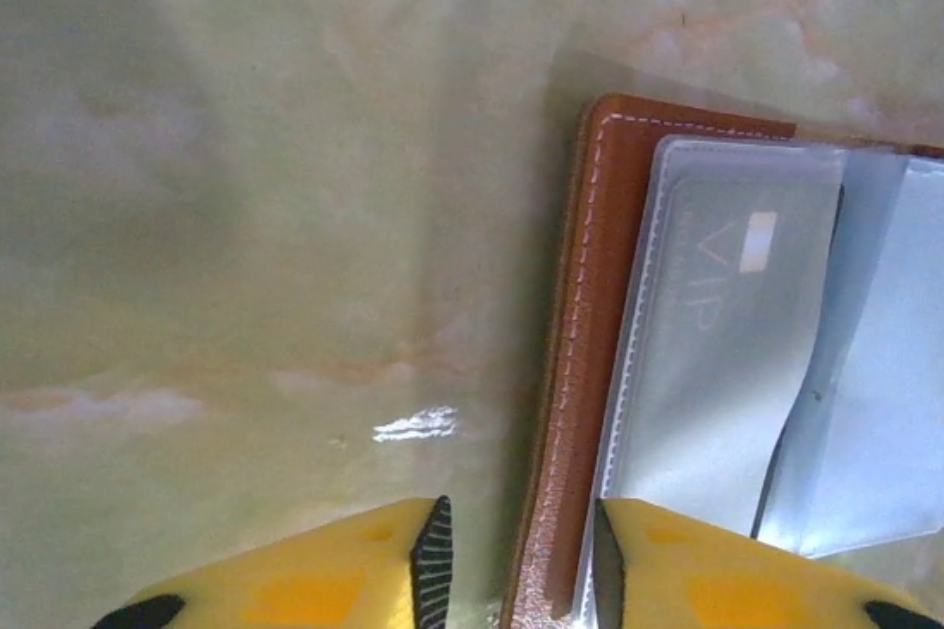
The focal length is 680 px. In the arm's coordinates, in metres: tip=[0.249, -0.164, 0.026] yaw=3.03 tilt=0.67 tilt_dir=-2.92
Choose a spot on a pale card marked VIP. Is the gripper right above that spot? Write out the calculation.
Pale card marked VIP: pixel (719, 298)
Going straight down, the gripper lands at: (460, 440)
Offset right in the picture ~ 0.044 m
Offset up in the picture ~ 0.019 m
Picture right, in the arm's axes = (cos(yaw), sin(yaw)) = (cos(3.03), sin(3.03)) = (-0.994, 0.111)
Picture up, in the arm's axes = (-sin(yaw), cos(yaw)) = (-0.111, -0.994)
Move = offset right * picture right + offset up * picture up = 0.044 * (-0.994, 0.111) + 0.019 * (-0.111, -0.994) = (-0.046, -0.014) m
New position = tip + move = (0.249, -0.164) + (-0.046, -0.014) = (0.203, -0.178) m
Distance to move = sqrt((-0.046)**2 + (-0.014)**2) = 0.048 m
Lined up (within 0.02 m)? 0.048 >= 0.02, so no
